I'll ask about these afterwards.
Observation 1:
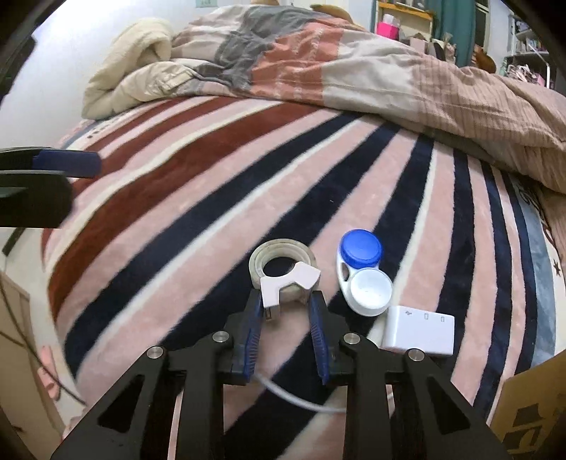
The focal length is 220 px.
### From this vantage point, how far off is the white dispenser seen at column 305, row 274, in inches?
4.8 inches

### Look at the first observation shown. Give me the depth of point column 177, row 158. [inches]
8.8 inches

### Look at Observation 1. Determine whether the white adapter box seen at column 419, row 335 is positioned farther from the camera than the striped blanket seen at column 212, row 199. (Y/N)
N

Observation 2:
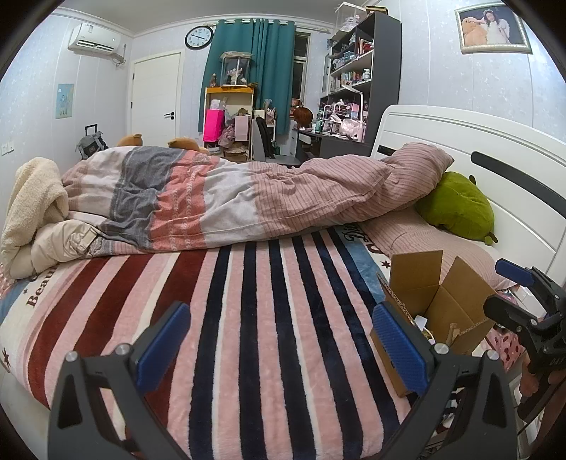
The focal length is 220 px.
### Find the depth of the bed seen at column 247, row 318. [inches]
15.0 inches

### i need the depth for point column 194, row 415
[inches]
8.1 inches

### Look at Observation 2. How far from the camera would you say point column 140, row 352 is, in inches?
2.4 inches

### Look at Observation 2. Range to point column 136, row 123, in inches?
91.1 inches

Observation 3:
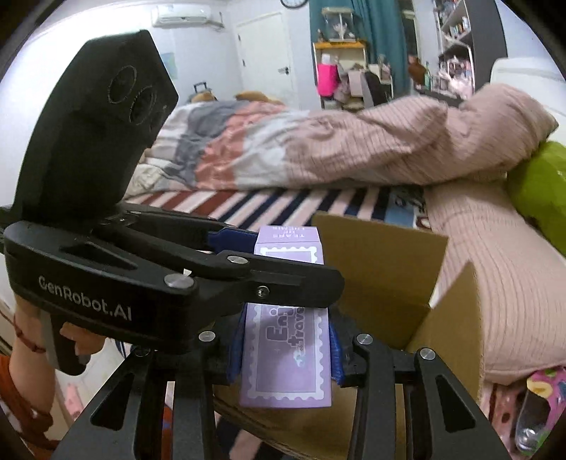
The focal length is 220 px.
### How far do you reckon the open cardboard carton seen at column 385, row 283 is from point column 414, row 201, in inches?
15.5 inches

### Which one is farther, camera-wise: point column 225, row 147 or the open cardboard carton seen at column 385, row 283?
point column 225, row 147

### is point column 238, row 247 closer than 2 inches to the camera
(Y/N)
N

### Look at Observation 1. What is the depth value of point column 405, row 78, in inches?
9.5 inches

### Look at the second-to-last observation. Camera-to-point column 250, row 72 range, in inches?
83.9 inches

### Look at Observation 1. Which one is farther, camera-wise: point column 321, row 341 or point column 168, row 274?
point column 168, row 274

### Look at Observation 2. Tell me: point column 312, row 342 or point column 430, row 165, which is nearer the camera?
point column 312, row 342

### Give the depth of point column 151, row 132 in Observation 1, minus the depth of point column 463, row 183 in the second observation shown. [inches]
-10.5 inches

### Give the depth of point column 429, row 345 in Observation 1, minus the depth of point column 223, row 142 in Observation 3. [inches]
-19.8 inches

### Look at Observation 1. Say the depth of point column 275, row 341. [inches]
4.5 inches

